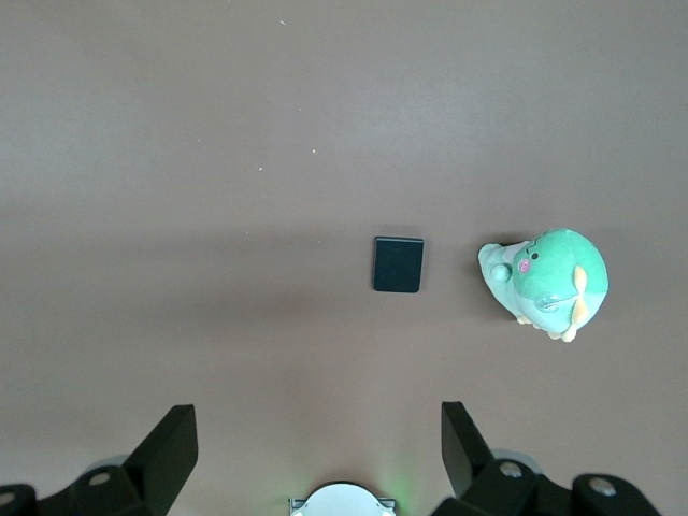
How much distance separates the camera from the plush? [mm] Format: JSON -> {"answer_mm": 467}
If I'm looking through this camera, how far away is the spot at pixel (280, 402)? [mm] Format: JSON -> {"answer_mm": 696}
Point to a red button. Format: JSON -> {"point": null}
